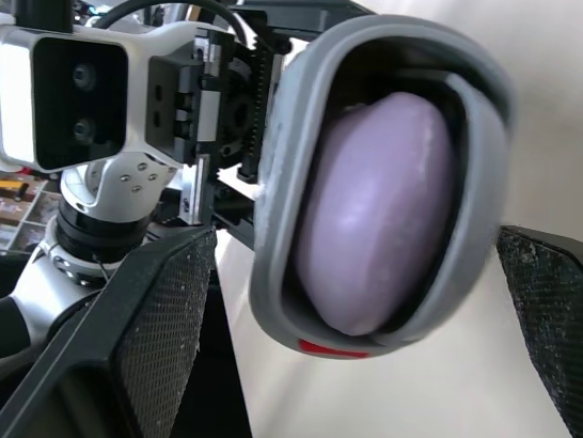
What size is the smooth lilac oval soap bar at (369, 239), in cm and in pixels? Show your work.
Physical span ≈ 4.3 cm
Edge pixels: (345, 332), (407, 94)
Span in pixels = √((407 − 345)² + (332 − 94)²) = 246 px
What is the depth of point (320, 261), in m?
0.072
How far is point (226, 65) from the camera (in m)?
0.149
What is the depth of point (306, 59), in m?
0.069
